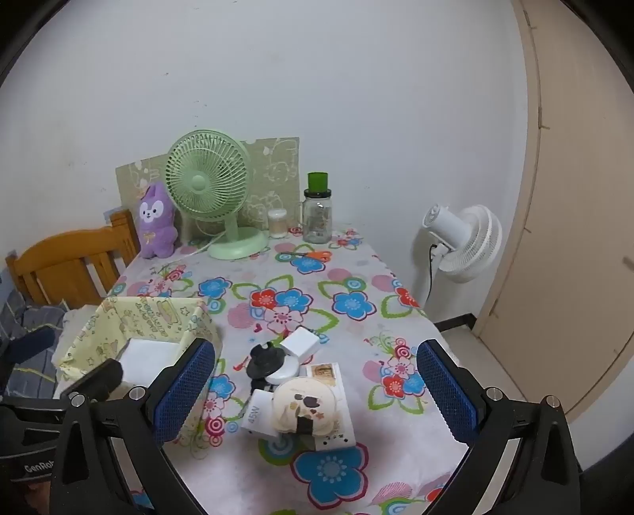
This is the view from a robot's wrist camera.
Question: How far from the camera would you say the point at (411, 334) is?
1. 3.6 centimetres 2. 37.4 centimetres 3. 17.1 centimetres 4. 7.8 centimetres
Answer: 2

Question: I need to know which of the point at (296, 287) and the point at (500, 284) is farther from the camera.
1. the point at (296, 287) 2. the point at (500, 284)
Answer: 2

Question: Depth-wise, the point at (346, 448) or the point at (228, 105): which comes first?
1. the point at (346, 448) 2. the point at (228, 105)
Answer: 1

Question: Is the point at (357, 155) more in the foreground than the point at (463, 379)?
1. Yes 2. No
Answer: 2

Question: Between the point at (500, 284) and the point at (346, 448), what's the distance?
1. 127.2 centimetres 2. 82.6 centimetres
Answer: 1

